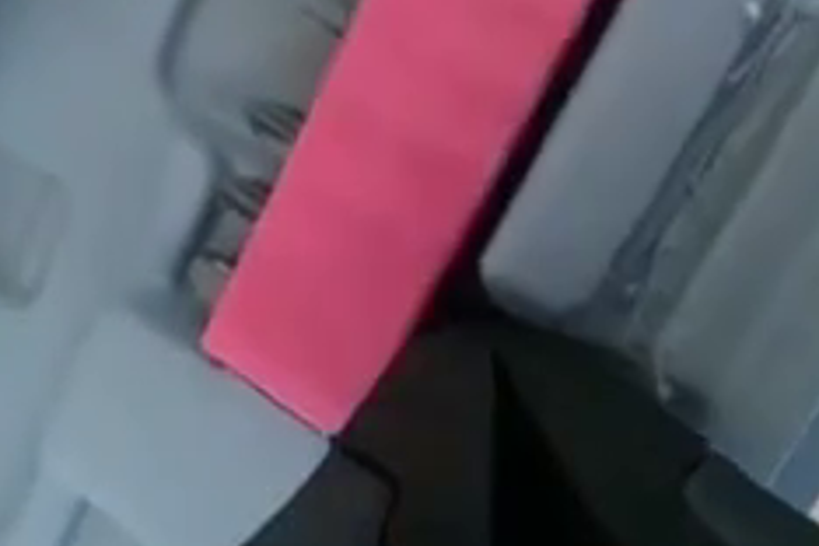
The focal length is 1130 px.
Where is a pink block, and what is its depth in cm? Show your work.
Location: (404, 138)
Endpoints: (312, 109), (489, 209)
Size in pixels = √((489 - 312)² + (209 - 109)²) = 203 px
Physical size ≈ 1.7 cm
Distance = focal length · physical size / size in pixels = 1130 · 1.7 / 203 = 9.5 cm
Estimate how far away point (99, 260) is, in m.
0.114
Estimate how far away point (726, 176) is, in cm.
9.0
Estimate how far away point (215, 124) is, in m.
0.107
